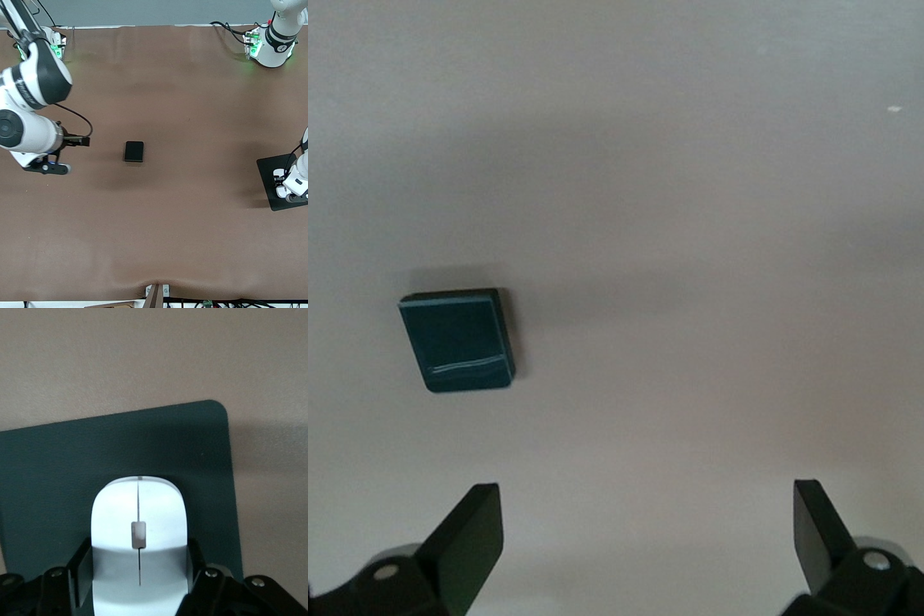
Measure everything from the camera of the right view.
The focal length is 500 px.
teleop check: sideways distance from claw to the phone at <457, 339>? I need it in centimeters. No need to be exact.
It comes to 16 cm to the left.
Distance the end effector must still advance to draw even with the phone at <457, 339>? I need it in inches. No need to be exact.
9 in ahead.
